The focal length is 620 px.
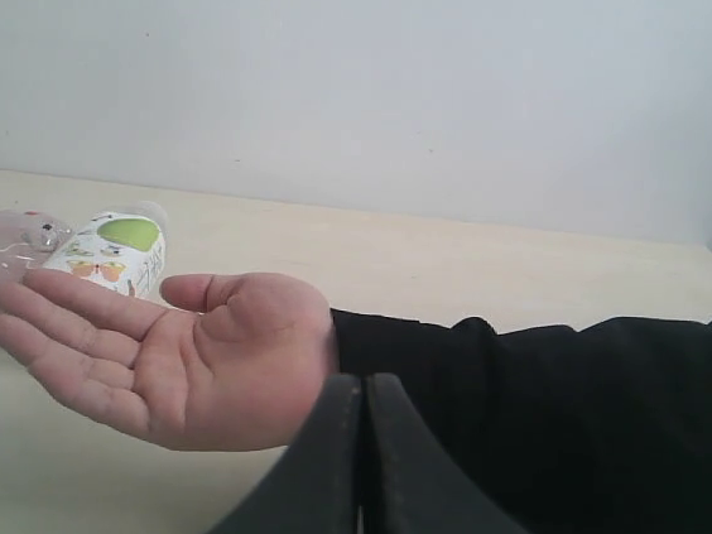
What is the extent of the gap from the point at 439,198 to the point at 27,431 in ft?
1.545

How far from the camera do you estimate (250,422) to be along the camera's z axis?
0.821 feet

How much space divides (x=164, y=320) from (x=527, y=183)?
511mm

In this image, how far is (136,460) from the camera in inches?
14.37

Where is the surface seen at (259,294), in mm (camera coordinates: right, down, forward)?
(-41, 12, 266)

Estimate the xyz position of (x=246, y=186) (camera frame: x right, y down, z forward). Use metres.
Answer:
(-0.124, -0.092, 0.703)

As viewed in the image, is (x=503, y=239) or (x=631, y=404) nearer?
(x=631, y=404)

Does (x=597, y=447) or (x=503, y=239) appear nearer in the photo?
(x=597, y=447)

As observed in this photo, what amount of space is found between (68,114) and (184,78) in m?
0.134

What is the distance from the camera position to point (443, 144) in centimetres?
66.9

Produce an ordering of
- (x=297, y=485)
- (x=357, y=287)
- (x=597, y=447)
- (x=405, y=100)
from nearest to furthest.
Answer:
(x=297, y=485)
(x=597, y=447)
(x=357, y=287)
(x=405, y=100)

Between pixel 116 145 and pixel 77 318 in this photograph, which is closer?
pixel 77 318

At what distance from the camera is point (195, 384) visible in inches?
10.10

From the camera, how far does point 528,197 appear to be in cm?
70.1

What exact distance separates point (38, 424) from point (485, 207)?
19.62 inches

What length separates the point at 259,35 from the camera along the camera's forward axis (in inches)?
24.13

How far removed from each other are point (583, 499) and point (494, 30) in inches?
18.87

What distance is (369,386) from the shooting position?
10.9cm

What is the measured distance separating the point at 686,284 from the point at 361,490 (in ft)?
2.109

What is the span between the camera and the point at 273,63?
62.7cm

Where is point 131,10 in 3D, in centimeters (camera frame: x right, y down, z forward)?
(-21.8, -25.0, 60.4)

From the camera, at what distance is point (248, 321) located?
0.263 m

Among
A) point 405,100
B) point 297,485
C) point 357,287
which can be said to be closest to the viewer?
point 297,485
